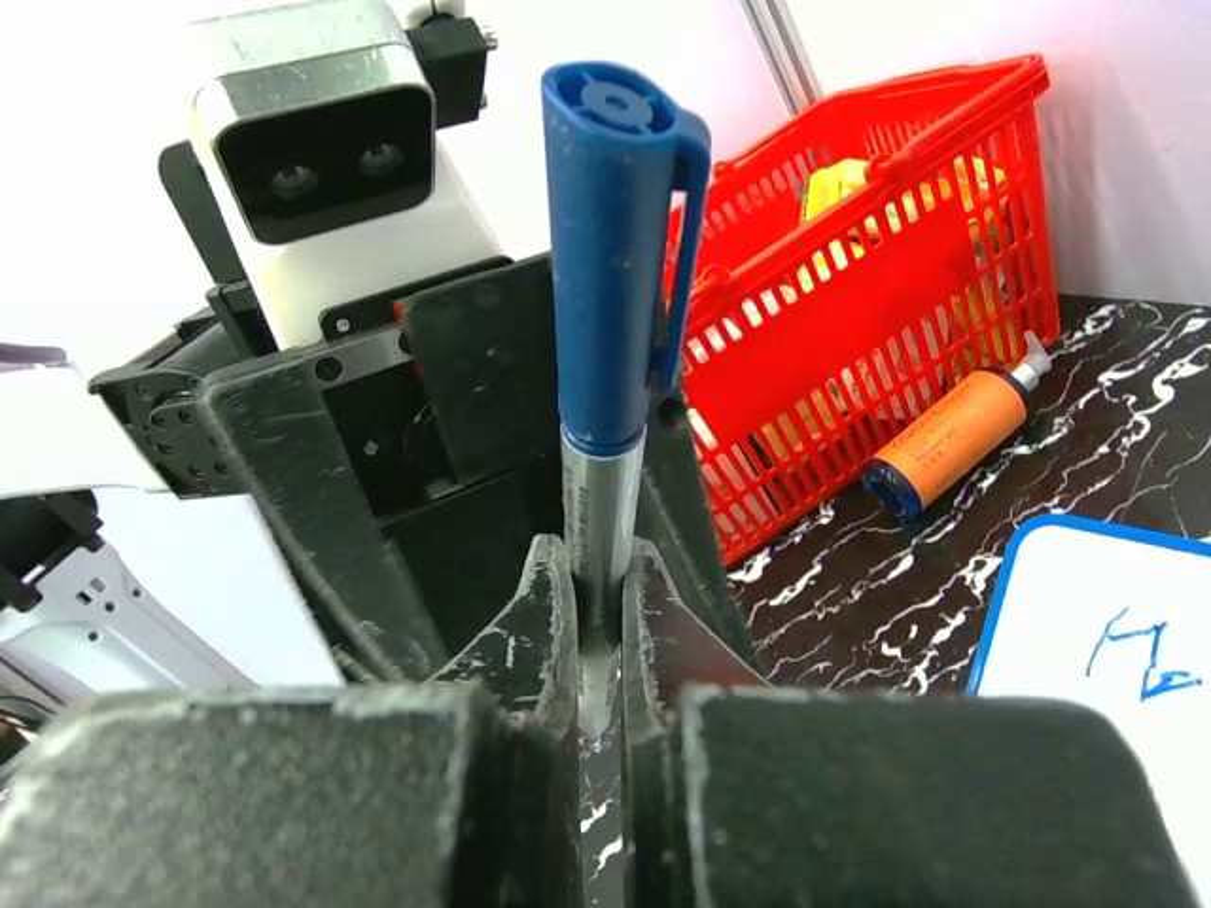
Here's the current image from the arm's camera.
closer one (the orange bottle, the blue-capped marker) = blue-capped marker
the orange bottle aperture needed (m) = 0.05
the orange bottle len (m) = 0.18
